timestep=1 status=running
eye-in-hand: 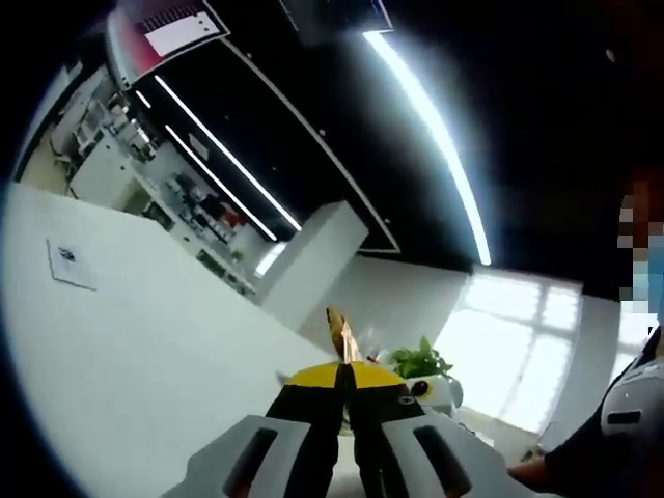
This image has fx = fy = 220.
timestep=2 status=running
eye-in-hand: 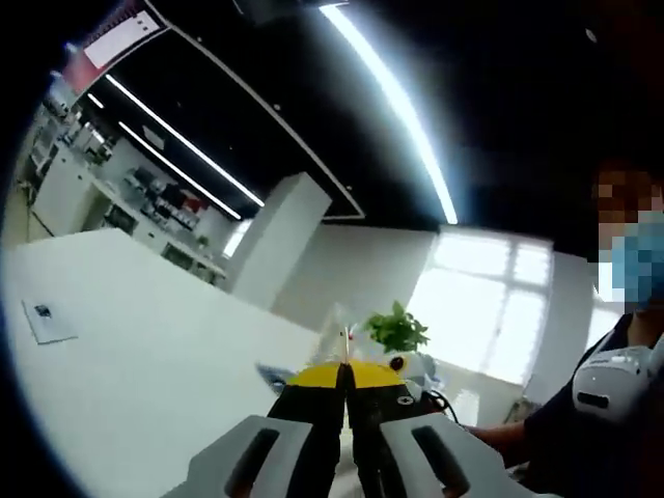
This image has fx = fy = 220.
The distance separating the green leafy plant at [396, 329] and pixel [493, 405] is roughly 1.68 meters.
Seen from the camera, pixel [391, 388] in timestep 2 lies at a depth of 0.08 meters.
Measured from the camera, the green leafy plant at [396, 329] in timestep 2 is 1.09 meters away.
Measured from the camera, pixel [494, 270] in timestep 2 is 2.19 meters away.
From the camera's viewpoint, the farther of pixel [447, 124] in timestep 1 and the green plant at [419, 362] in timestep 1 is pixel [447, 124] in timestep 1.
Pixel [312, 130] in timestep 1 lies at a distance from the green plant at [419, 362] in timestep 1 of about 2.67 meters.
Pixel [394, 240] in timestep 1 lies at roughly 3.39 meters from the camera.
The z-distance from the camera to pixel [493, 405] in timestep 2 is 1.46 meters.
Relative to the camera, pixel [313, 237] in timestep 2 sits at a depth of 4.48 meters.
